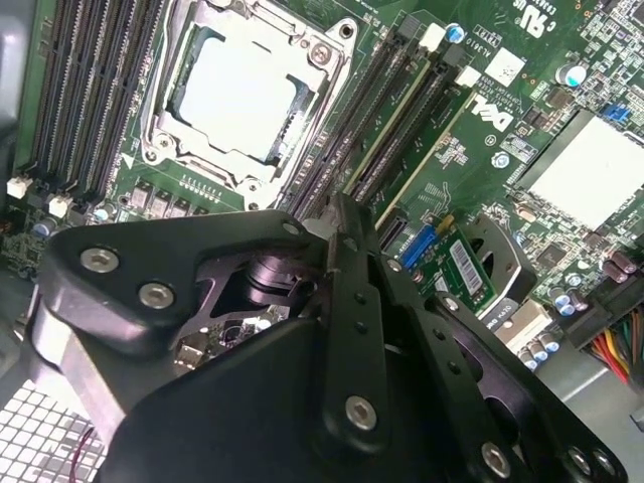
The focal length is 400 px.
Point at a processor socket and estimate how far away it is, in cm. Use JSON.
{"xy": [252, 79], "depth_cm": 17.1}
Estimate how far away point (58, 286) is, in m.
0.067
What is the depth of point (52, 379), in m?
0.076
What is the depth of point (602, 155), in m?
0.179
